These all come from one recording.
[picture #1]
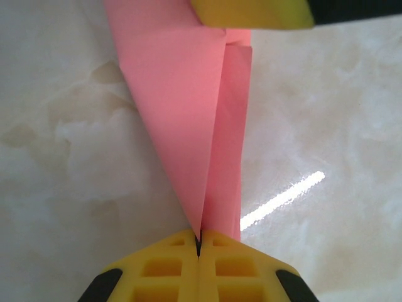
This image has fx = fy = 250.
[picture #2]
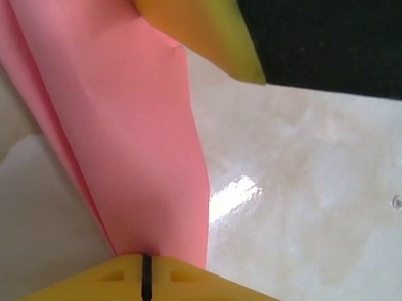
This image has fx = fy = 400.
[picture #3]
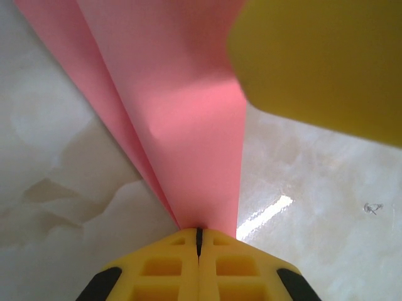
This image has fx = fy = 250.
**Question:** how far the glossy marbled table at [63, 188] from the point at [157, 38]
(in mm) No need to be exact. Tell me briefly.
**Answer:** Roughly 59 millimeters in a straight line.

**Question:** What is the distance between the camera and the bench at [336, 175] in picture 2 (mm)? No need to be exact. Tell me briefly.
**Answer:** About 123 millimeters from the camera.

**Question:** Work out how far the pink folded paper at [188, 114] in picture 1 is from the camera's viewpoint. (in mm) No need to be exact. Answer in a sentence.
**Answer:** It's about 84 millimeters away.

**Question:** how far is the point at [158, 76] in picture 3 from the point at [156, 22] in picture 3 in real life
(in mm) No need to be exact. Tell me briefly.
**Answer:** 17 millimeters or so.

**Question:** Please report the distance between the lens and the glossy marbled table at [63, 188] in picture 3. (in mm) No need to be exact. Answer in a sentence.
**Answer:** I'd estimate 82 millimeters.

